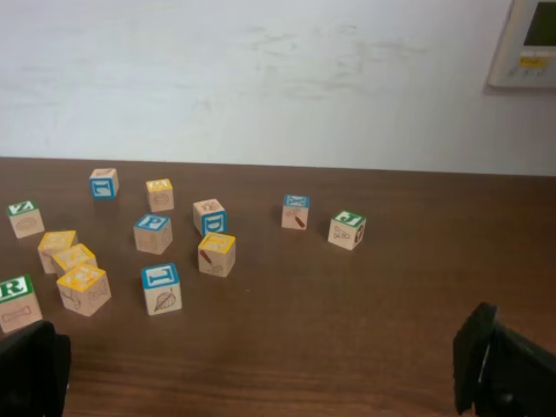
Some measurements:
How far is the surface at (110, 314) from me, looking through this camera? Use cm. Roughly is fine. Answer in JSON.
Answer:
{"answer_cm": 32}
I need to know: is the surface at (279, 176) over 110 cm from the camera? Answer in JSON.
Answer:
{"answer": false}
depth from camera for the surface at (285, 265)
Use cm. Roughly is fine. Answer in JSON.
Answer:
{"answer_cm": 40}
what depth is the surface at (357, 147) at
Use cm. Roughly is fine. Answer in JSON.
Answer:
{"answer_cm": 63}
Camera-to-surface at (297, 45) range? Use cm. Roughly is fine. Answer in JSON.
Answer:
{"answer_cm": 54}
Where along the depth axis is the surface at (95, 16), counting from the camera? Use cm. Roughly is fine. Answer in JSON.
Answer:
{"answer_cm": 51}
